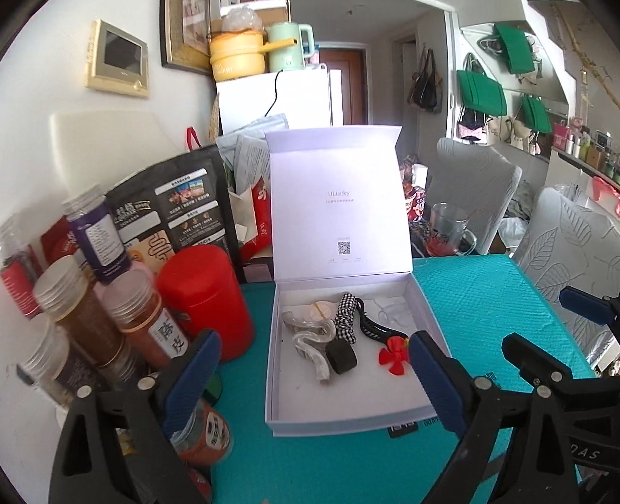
Which is farther away in this picture, the surface at (200, 324) or the surface at (438, 229)? Answer in JSON.
=> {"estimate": "surface at (438, 229)"}
As seen in the photo, which lies farther from the camera: the surface at (506, 295) or the surface at (142, 217)? Answer in JSON.
=> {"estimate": "surface at (506, 295)"}
Taking the surface at (343, 388) as the closer one, how much farther is the surface at (238, 215), in cm? Round it. Answer in JSON.
=> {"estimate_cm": 16}
What is the depth value of the surface at (394, 208), in cm? Round it. Answer in JSON.
=> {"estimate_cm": 39}
Between the surface at (343, 388) and the surface at (200, 324), what's the distance, in cm? Round it. Answer in JSON.
=> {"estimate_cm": 20}
